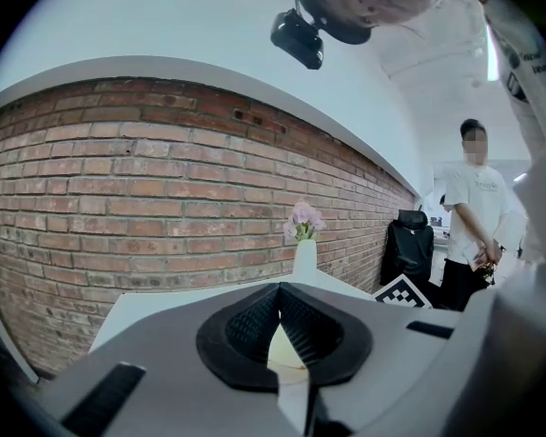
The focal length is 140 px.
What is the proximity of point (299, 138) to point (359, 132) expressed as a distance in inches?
12.74

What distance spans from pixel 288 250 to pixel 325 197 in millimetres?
327

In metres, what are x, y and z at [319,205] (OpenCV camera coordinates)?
(0.222, -0.065, 0.670)

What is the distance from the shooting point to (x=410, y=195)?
170.8 cm

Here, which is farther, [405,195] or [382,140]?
[405,195]

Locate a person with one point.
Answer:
(471, 215)

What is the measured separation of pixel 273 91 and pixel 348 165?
60.7cm

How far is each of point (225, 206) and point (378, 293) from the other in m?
0.455

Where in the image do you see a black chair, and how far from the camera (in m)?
[409, 248], 1.047 m

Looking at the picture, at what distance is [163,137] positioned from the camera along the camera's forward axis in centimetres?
34.2

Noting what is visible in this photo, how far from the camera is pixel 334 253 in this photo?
764mm

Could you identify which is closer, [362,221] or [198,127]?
[198,127]

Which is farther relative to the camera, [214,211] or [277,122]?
[277,122]

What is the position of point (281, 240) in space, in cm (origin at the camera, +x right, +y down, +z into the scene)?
(3.3, 8.9, 57.9)

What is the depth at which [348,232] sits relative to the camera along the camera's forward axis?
2.687 feet

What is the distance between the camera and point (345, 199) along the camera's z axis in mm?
774

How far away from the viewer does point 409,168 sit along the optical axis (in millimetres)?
1187

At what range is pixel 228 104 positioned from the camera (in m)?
0.419

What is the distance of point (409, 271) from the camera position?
933mm
